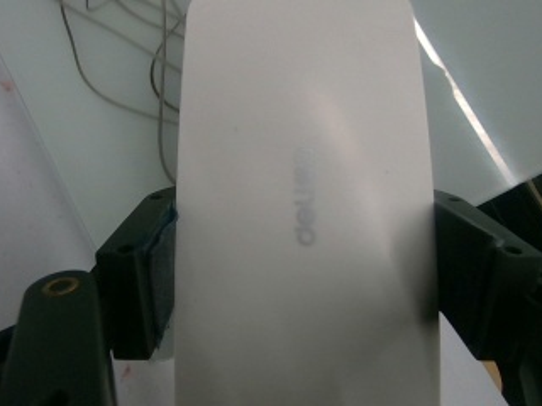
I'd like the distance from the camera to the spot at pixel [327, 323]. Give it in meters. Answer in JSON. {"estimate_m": 0.084}
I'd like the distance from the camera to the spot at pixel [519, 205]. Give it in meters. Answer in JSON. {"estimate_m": 1.127}
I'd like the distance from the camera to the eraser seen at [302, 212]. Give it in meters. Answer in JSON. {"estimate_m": 0.087}
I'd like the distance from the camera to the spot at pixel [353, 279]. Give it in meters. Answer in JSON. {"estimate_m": 0.085}
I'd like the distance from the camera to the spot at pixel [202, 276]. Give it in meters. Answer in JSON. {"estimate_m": 0.086}
